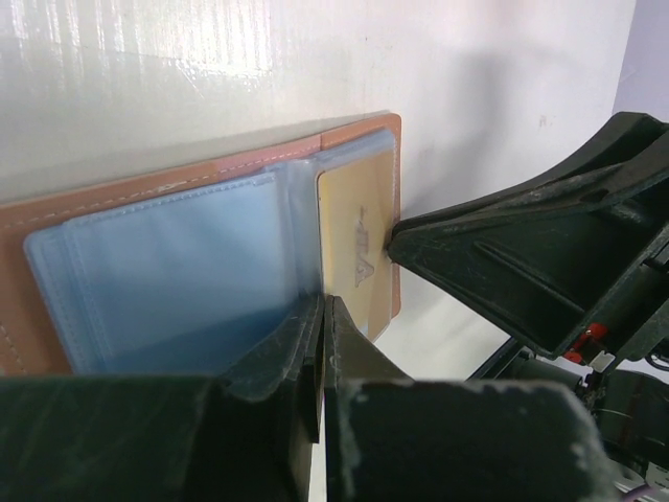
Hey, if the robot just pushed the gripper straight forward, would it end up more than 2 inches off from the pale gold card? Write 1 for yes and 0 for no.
0
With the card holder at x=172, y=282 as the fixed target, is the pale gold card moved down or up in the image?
down
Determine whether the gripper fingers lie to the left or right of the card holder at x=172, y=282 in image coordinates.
right
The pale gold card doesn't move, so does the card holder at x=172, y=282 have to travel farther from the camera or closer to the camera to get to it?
farther
